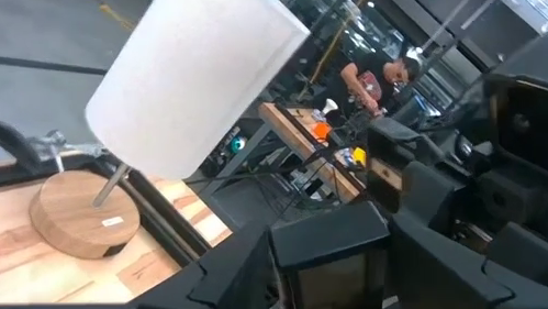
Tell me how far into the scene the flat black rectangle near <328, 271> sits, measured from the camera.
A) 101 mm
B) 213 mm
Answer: A) 101 mm
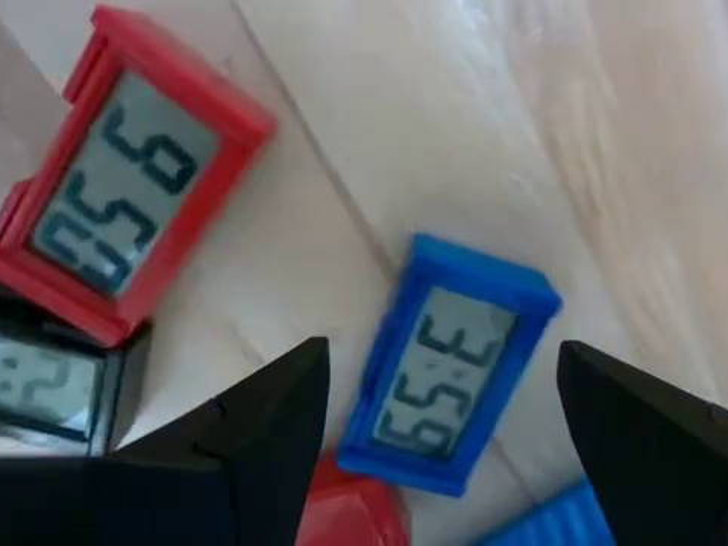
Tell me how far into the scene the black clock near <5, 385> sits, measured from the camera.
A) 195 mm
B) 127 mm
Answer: B) 127 mm
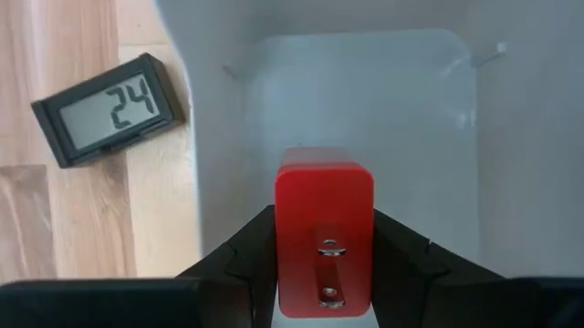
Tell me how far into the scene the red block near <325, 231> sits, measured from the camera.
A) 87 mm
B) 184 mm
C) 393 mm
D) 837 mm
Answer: A) 87 mm
